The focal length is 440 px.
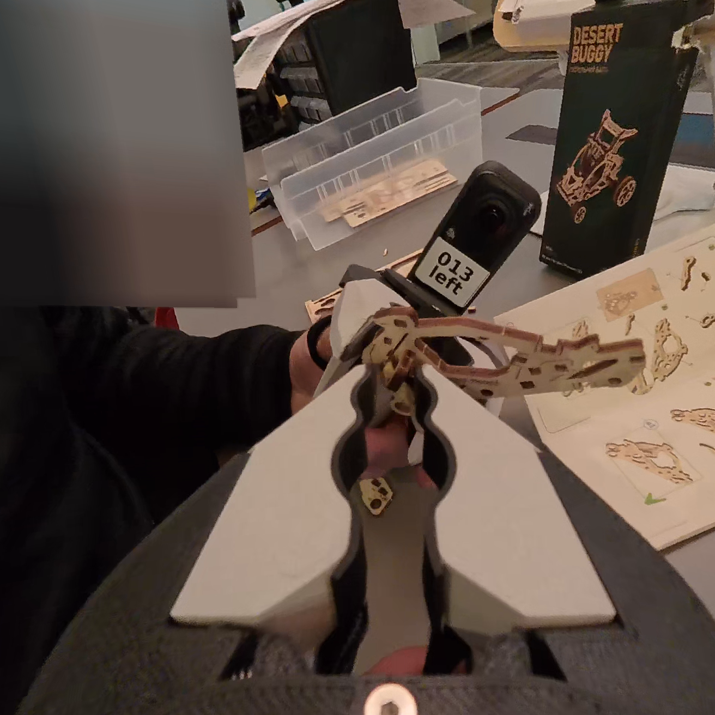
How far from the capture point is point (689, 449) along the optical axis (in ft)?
0.762

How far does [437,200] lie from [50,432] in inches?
21.25

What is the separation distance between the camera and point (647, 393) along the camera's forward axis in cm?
27.0

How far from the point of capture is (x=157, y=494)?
0.373 m

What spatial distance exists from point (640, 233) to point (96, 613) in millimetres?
389

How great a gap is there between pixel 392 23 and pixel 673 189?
0.554 m

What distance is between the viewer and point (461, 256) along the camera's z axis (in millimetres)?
272

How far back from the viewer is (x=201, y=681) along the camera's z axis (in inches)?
2.08

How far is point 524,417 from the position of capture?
0.300 meters

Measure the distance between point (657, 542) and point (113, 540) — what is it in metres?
0.318

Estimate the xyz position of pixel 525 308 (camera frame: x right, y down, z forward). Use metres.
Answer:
(0.111, -0.030, 0.281)

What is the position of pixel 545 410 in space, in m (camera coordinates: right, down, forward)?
(0.125, 0.036, 0.274)

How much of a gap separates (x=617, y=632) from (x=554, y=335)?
0.249m

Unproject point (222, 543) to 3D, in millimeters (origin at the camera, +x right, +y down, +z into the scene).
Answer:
(-22, 32, 73)

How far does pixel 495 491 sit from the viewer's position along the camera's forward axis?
0.263 feet

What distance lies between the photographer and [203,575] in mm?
67

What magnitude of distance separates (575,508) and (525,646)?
0.031 meters

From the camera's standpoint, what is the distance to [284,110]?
49.44 inches
